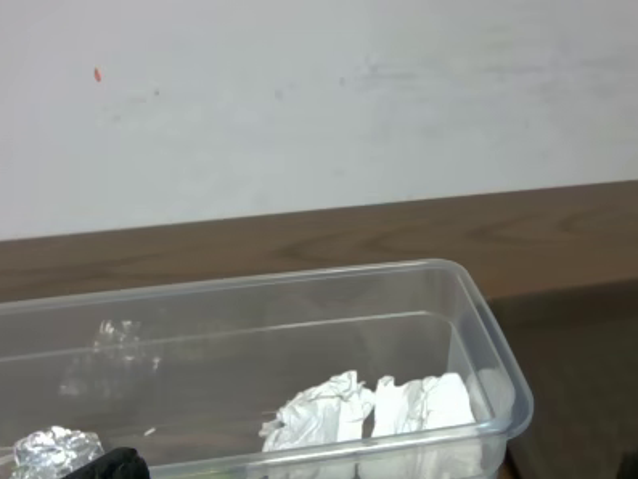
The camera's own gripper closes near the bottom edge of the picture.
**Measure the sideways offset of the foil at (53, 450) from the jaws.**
Estimate: 18.9 centimetres to the left.

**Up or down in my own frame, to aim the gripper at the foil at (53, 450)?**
Shift down.

